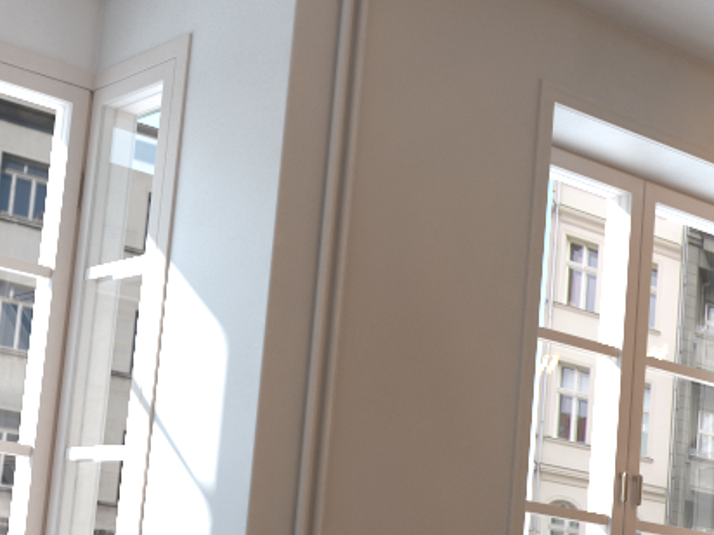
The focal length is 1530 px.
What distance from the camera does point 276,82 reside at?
12.9ft

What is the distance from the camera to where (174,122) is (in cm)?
423

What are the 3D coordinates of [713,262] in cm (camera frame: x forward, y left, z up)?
(5323, -1168, 8)

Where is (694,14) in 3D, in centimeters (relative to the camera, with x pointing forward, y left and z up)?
(464, -95, 71)

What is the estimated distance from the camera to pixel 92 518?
99.0 ft

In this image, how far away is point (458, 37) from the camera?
4307 millimetres

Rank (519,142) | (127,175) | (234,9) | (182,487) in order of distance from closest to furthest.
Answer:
(182,487) < (234,9) < (519,142) < (127,175)

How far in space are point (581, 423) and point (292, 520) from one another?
155ft

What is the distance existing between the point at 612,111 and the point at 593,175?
1.14ft

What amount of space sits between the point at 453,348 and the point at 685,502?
4827 centimetres

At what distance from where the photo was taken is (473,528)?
413 centimetres

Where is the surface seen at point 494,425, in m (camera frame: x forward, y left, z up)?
(4.23, -0.37, -0.43)

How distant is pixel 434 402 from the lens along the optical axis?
13.4ft

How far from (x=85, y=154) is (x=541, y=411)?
1815 inches

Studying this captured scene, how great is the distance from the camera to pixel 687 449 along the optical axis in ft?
168

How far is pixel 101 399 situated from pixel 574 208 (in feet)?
81.6

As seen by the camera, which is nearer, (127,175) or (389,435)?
(389,435)

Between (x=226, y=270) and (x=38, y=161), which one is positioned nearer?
(x=226, y=270)

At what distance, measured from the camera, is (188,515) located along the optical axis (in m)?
3.82

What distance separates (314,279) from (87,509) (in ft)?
89.8

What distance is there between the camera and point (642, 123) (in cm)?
477

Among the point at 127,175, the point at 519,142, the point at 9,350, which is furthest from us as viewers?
the point at 9,350

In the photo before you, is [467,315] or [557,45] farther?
[557,45]
